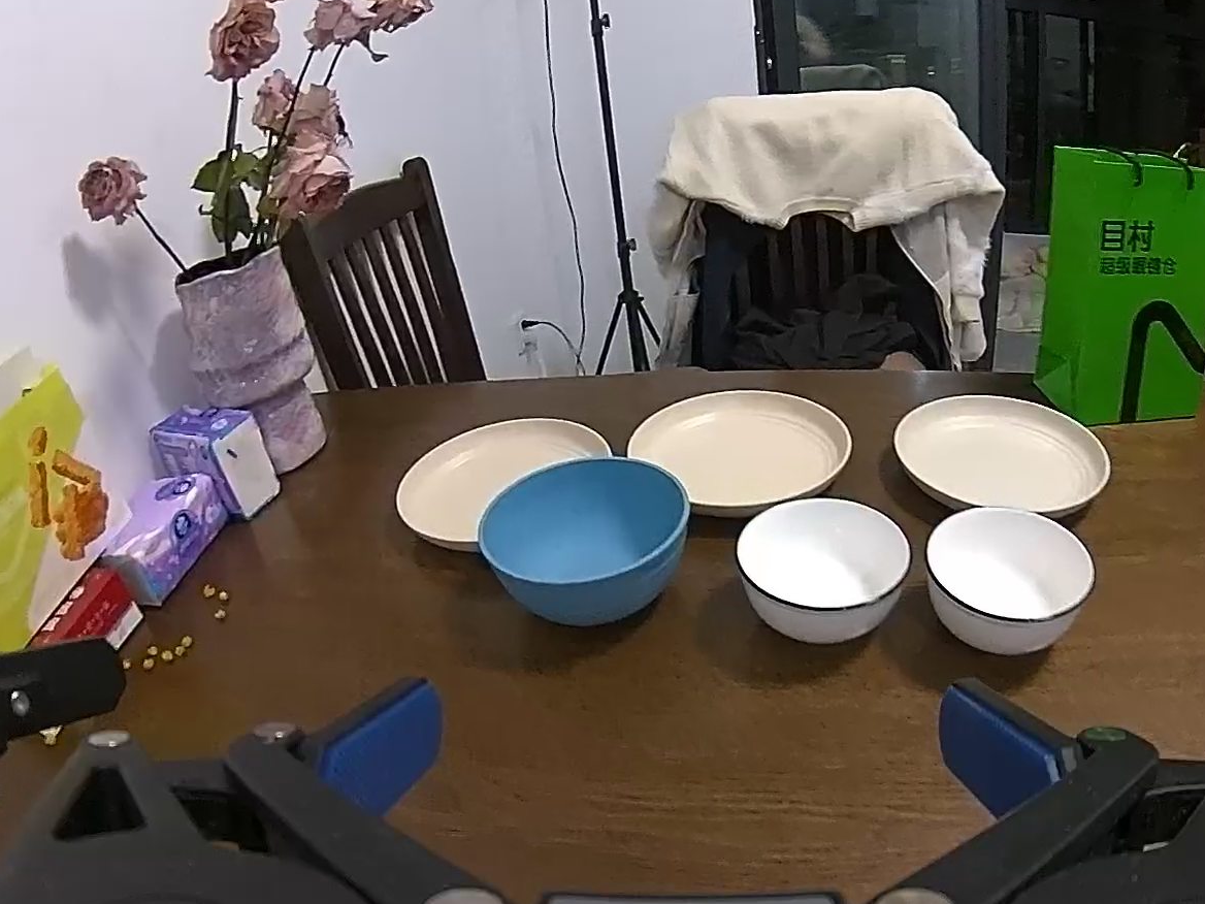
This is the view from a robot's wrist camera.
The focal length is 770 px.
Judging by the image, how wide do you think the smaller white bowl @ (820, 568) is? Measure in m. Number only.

0.113

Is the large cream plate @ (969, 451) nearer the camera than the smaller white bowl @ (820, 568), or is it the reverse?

smaller white bowl

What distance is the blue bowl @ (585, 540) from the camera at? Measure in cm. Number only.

60.2

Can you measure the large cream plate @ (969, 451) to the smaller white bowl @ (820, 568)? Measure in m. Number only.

0.241

